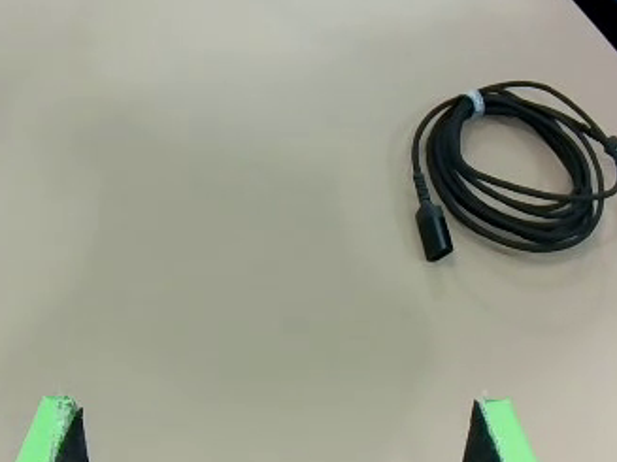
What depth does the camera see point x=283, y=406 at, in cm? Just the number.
33.4
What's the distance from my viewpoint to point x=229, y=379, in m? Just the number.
0.335
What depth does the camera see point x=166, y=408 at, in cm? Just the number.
32.1
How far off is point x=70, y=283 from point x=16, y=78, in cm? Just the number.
16.1
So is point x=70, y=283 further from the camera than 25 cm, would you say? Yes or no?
yes
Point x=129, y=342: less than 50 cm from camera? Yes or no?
yes
